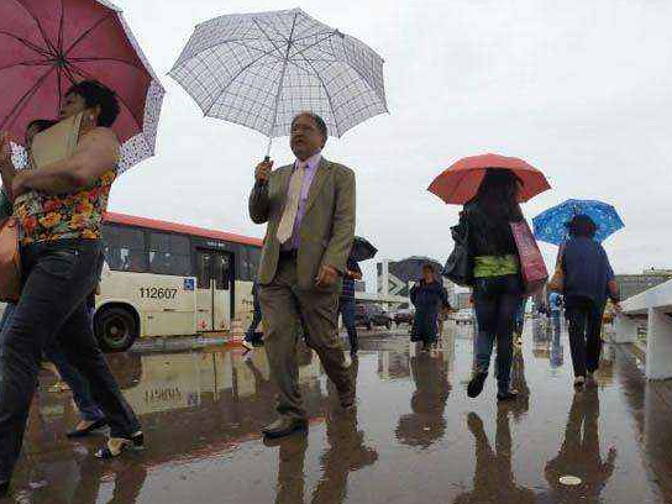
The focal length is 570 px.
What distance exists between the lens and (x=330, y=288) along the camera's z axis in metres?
3.71

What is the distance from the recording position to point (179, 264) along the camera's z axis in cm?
1329

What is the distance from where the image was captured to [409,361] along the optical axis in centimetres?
836

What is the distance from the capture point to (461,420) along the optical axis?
4014 millimetres

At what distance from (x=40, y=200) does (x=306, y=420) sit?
6.77ft

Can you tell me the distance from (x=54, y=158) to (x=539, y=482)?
2.88 m

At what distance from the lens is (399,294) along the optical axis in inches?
879

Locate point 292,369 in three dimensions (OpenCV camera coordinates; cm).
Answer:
(-28, 77, 372)

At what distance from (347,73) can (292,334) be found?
194 cm

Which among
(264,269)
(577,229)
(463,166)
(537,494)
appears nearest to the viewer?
(537,494)

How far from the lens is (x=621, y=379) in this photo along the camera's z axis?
19.9 feet

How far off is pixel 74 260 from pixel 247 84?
1959 mm

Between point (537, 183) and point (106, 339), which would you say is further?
point (106, 339)

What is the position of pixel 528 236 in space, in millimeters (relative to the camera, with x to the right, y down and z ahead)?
(1598, -129, 4621)

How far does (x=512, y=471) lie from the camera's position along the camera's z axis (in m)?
2.79

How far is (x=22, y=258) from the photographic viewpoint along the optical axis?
9.37 ft

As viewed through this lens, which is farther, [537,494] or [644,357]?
[644,357]

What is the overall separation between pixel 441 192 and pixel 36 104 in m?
3.41

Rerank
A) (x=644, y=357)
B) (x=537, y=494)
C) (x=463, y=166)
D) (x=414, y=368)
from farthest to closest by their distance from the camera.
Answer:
1. (x=644, y=357)
2. (x=414, y=368)
3. (x=463, y=166)
4. (x=537, y=494)

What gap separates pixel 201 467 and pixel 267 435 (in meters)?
0.64

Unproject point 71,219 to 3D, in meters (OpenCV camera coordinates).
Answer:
(-1.30, -0.16, 2.91)

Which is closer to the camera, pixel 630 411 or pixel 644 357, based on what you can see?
pixel 630 411

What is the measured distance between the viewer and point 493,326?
15.4ft
